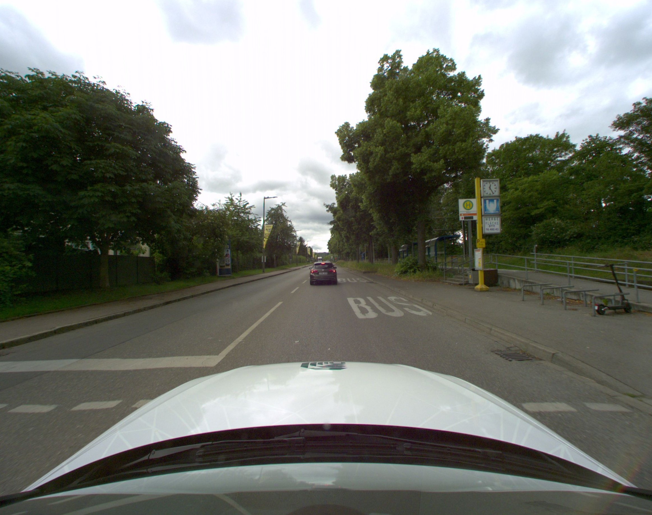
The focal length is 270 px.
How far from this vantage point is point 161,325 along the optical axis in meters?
7.18

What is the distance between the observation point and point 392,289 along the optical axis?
13843mm

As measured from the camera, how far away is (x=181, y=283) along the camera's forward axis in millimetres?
18722

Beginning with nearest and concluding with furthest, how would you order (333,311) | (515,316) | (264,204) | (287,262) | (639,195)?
(515,316)
(333,311)
(639,195)
(264,204)
(287,262)

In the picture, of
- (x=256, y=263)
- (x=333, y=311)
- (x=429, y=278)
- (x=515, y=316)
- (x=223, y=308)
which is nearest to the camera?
(x=515, y=316)

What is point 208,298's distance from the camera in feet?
41.2

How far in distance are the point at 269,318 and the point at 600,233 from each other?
95.8 feet

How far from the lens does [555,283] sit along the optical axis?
10.2m

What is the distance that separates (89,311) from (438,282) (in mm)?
15986

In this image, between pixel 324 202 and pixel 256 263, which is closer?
pixel 324 202

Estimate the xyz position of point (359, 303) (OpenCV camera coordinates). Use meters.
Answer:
(1.17, 1.59, 9.68)

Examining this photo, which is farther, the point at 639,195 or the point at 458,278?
the point at 639,195

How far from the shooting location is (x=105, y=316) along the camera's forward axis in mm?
8089

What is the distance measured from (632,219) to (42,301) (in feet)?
114

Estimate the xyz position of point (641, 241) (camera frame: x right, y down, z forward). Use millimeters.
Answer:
(21691, -1104, 19373)

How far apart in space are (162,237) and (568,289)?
20.8 meters

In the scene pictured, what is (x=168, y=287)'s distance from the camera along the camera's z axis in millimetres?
16592

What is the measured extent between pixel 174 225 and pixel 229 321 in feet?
26.6

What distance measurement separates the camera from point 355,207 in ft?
91.8

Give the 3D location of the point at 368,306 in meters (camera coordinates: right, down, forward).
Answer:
(1.37, 1.58, 8.98)

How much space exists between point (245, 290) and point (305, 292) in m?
4.42

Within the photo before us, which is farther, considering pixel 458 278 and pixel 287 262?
pixel 287 262

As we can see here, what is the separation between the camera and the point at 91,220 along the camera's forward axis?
13.0 m
